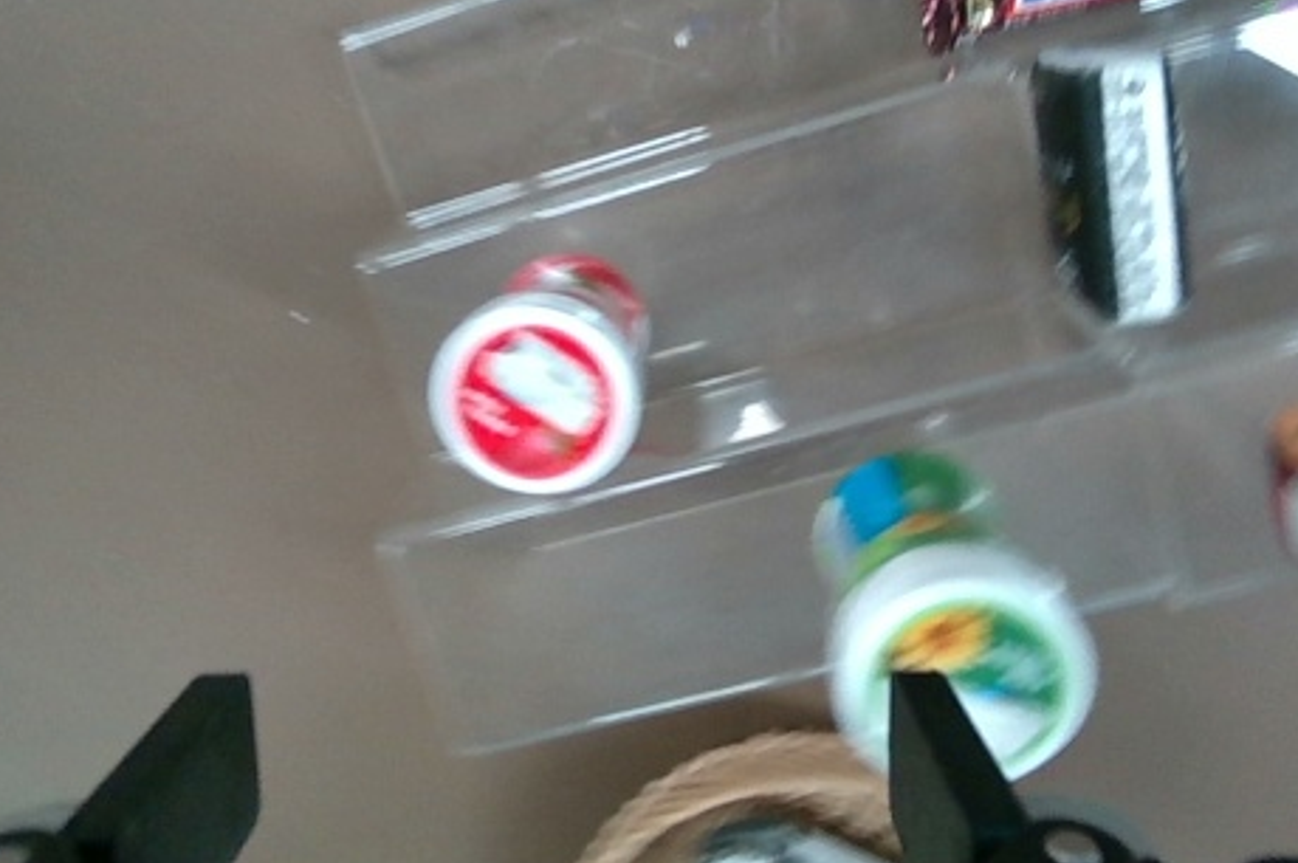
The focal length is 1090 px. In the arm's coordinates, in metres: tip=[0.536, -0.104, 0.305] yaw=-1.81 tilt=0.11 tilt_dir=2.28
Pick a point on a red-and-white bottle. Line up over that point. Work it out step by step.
Red-and-white bottle: at (537, 382)
Where the gripper would land: (649, 374)
Offset right in the picture ≈ -0.029 m
Offset up in the picture ≈ 0.002 m
Picture right, in the arm's axes = (cos(yaw), sin(yaw)) = (cos(-1.81), sin(-1.81)) = (-0.237, -0.972)
Picture up, in the arm's axes = (-sin(yaw), cos(yaw)) = (0.972, -0.237)
Move = offset right · picture right + offset up · picture up = -0.029 · (-0.237, -0.972) + 0.002 · (0.972, -0.237) = (0.009, 0.028) m
Target = tip + move = (0.536, -0.104) + (0.009, 0.028) = (0.545, -0.076) m
Distance to move = √(0.009² + 0.028²) = 0.029 m
Already lined up (within 0.02 m)? 0.029 ≥ 0.02, so no
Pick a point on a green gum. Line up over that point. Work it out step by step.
Green gum: at (955, 647)
Where the gripper would land: (649, 374)
Offset right in the picture ≈ 0.073 m
Offset up in the picture ≈ -0.042 m
Picture right, in the arm's axes = (cos(yaw), sin(yaw)) = (cos(-1.81), sin(-1.81)) = (-0.237, -0.972)
Picture up, in the arm's axes = (-sin(yaw), cos(yaw)) = (0.972, -0.237)
Move = offset right · picture right + offset up · picture up = 0.073 · (-0.237, -0.972) + (-0.042) · (0.972, -0.237) = (-0.058, -0.061) m
Target = tip + move = (0.536, -0.104) + (-0.058, -0.061) = (0.478, -0.165) m
Distance to move = √((-0.058)² + (-0.061)²) = 0.084 m
Already lined up (within 0.02 m)? 0.084 ≥ 0.02, so no
